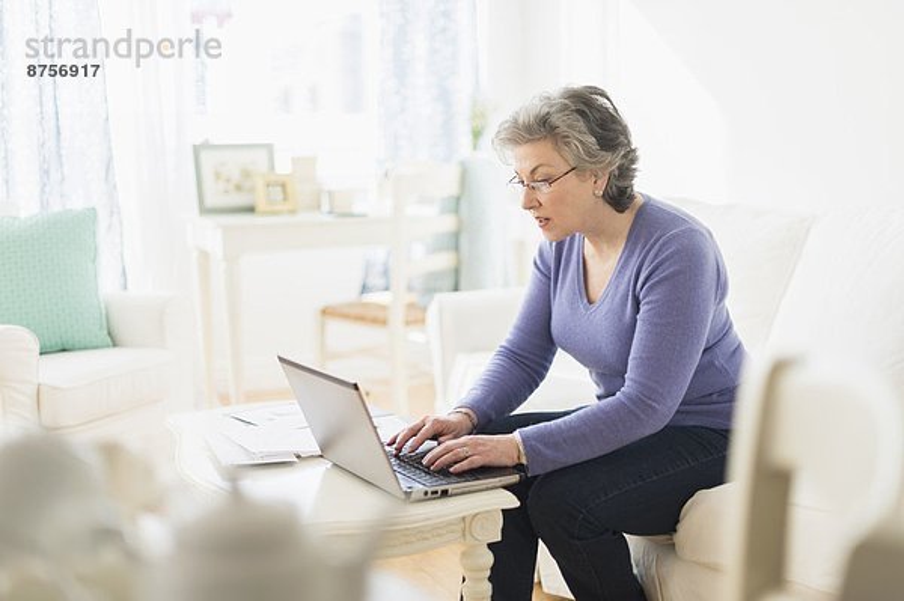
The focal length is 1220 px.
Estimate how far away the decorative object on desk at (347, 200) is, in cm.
397.6
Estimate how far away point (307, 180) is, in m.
4.129
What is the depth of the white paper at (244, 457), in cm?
198.2
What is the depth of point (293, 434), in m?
2.100
